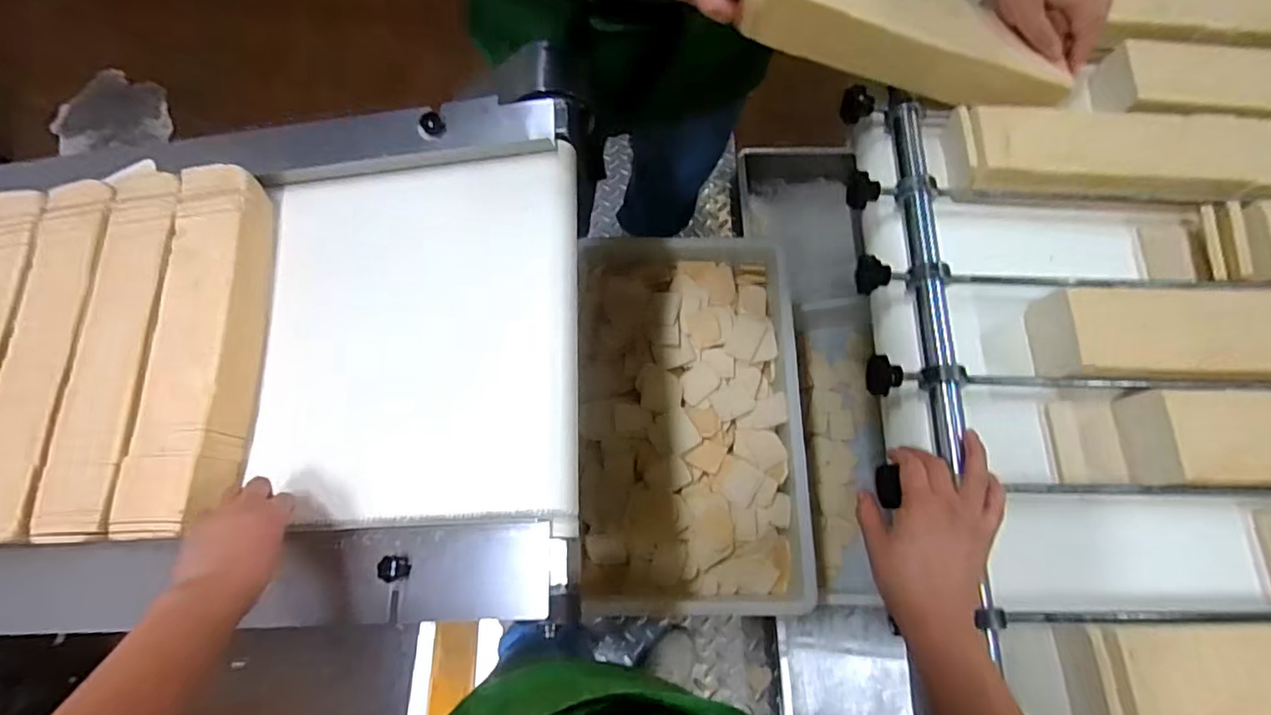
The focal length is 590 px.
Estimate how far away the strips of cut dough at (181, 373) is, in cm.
59.8
